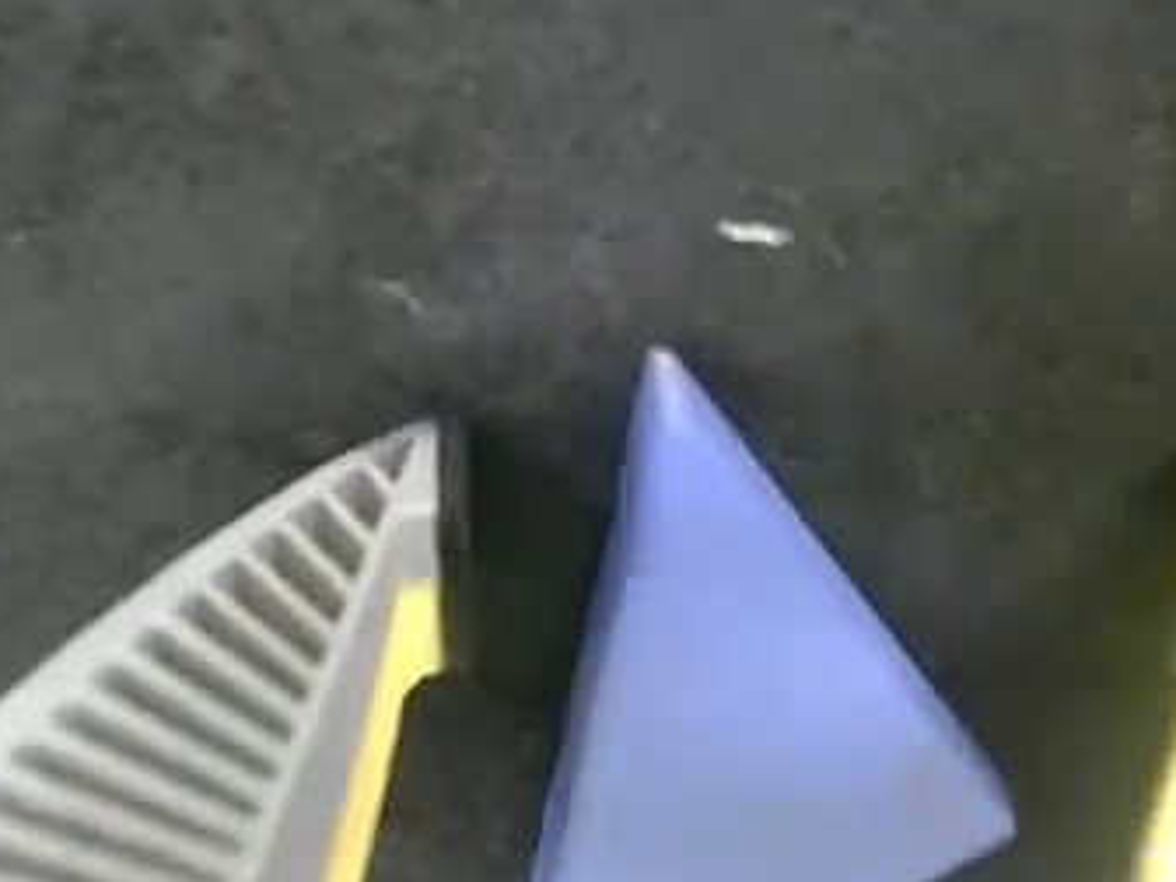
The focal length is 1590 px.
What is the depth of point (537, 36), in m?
0.097
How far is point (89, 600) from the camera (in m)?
0.111
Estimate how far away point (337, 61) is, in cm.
9.7
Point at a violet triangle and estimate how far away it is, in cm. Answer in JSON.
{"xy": [733, 754], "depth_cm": 11.8}
